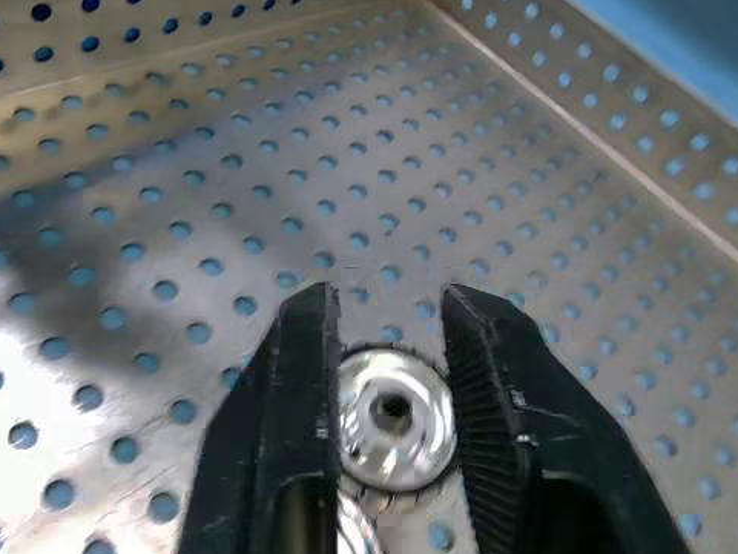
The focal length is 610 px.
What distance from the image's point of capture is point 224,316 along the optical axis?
0.158 metres

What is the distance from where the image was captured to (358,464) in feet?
0.456

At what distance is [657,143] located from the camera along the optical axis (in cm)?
25.5

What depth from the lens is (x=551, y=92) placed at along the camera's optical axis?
27.0 cm

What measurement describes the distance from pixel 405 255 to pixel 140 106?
9.9cm

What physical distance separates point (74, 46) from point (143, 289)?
8.5 cm

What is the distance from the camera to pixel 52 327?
14.0cm

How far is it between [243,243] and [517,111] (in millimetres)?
147

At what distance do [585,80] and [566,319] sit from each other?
4.76 inches

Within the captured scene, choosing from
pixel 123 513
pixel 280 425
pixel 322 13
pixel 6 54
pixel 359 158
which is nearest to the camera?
pixel 280 425

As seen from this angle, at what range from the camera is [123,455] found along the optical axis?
13.0 centimetres

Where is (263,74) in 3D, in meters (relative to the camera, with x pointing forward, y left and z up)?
(0.218, 0.039, 0.075)

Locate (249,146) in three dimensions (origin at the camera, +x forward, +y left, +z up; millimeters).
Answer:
(196, 40, 43)

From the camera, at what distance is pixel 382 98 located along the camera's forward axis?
9.30 inches

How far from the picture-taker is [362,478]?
5.45 inches

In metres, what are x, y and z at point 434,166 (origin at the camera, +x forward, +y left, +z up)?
(0.221, -0.024, 0.040)

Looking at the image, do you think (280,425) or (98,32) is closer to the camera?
(280,425)

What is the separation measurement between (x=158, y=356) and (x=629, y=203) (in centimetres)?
19.1

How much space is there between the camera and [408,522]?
0.139 m

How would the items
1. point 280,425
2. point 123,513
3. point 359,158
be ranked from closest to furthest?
point 280,425
point 123,513
point 359,158

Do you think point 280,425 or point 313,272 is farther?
point 313,272

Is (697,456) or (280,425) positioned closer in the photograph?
(280,425)

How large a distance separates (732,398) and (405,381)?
118mm
